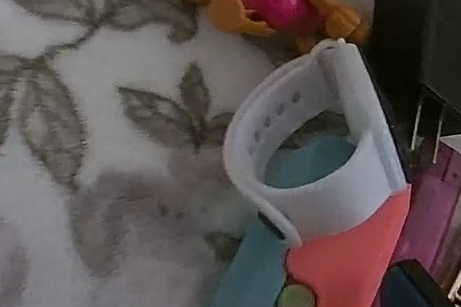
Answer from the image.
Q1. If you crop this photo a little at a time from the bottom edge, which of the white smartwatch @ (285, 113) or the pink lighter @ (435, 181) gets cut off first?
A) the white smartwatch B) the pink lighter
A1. B

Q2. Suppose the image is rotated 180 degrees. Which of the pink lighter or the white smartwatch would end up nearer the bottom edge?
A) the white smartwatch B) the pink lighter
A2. A

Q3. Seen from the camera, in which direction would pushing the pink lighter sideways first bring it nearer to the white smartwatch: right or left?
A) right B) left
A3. B

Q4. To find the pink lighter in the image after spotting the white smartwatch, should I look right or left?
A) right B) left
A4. A

